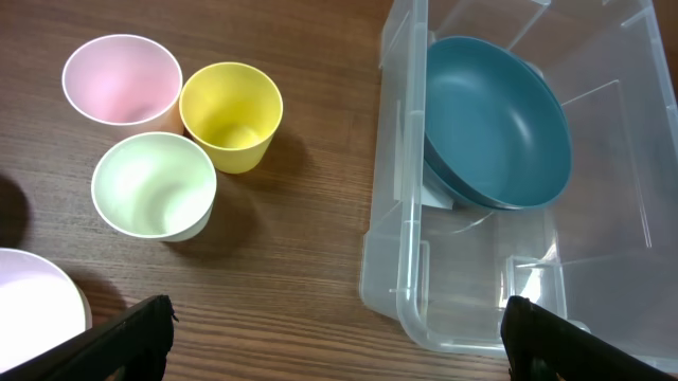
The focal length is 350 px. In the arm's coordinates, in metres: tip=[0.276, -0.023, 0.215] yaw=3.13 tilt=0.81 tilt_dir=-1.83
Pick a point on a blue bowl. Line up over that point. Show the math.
Blue bowl: pixel (498, 146)
Spot straight below the gripper: (272, 307)
Offset right in the image ≈ 0.250 m
Offset up in the image ≈ 0.183 m
Image right, in the arm's axes = (cos(yaw), sin(yaw)) = (cos(3.13), sin(3.13)) = (-1.000, 0.012)
Image up, in the arm's axes = (-sin(yaw), cos(yaw)) = (-0.012, -1.000)
Move = offset right × image right + offset up × image up = 0.250 × (-1.000, 0.012) + 0.183 × (-0.012, -1.000) = (-0.252, -0.180) m
Goal = tip + move = (0.276, -0.023) + (-0.252, -0.180) = (0.024, -0.203) m
Distance to move = √((-0.252)² + (-0.180)²) = 0.310 m
Lined up before moving (within 0.02 m)? 0.310 ≥ 0.02, so no
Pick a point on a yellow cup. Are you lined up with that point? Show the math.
Yellow cup: pixel (231, 100)
Spot straight below the gripper: (272, 307)
Offset right in the image ≈ -0.052 m
Offset up in the image ≈ 0.177 m
Image right, in the arm's axes = (cos(yaw), sin(yaw)) = (cos(3.13), sin(3.13)) = (-1.000, 0.012)
Image up, in the arm's axes = (-sin(yaw), cos(yaw)) = (-0.012, -1.000)
Move = offset right × image right + offset up × image up = -0.052 × (-1.000, 0.012) + 0.177 × (-0.012, -1.000) = (0.050, -0.178) m
Goal = tip + move = (0.276, -0.023) + (0.050, -0.178) = (0.326, -0.201) m
Distance to move = √(0.050² + (-0.178)²) = 0.185 m
Lined up (within 0.02 m)? 0.185 ≥ 0.02, so no
